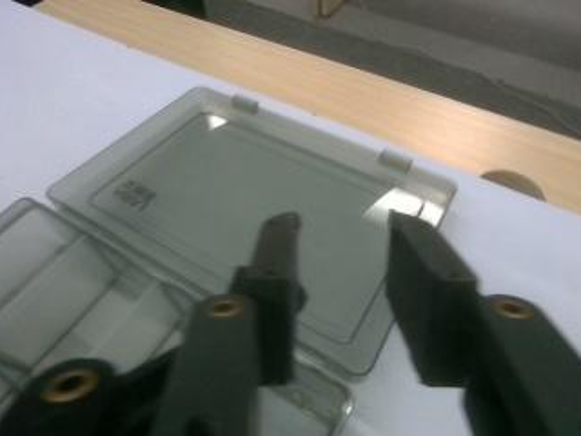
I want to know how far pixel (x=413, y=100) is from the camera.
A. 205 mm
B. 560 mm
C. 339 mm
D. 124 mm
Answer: C
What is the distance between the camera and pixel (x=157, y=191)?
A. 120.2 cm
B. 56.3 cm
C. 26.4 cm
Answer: C
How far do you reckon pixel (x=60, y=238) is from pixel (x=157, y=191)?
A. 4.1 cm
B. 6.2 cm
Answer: B
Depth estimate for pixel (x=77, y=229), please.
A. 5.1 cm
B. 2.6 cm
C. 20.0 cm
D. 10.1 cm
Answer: C
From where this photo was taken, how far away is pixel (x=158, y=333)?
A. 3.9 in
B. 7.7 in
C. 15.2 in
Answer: B
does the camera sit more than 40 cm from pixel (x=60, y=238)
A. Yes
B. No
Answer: B
